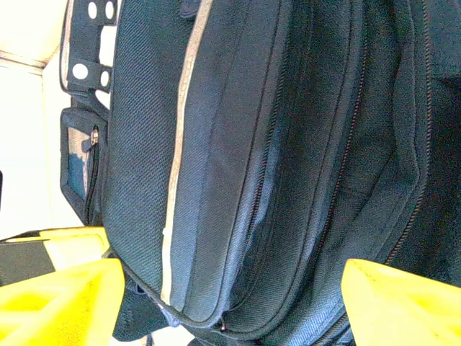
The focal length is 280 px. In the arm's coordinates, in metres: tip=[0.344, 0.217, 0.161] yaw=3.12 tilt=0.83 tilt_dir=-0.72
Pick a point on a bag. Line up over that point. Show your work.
Bag: pixel (300, 153)
Going straight down, the gripper lands at: (295, 250)
Gap right in the picture ≈ 0.004 m
Gap up in the picture ≈ 0.043 m
Picture right, in the arm's axes = (cos(yaw), sin(yaw)) = (cos(3.12), sin(3.12)) = (-1.000, 0.022)
Picture up, in the arm's axes = (-sin(yaw), cos(yaw)) = (-0.022, -1.000)
Move = gap right × picture right + gap up × picture up = 0.004 × (-1.000, 0.022) + 0.043 × (-0.022, -1.000) = (-0.005, -0.043) m
New position = tip + move = (0.344, 0.217) + (-0.005, -0.043) = (0.339, 0.174) m
Distance to move = √((-0.005)² + (-0.043)²) = 0.043 m
Lined up to begin with (within 0.02 m)? 0.043 ≥ 0.02, so no
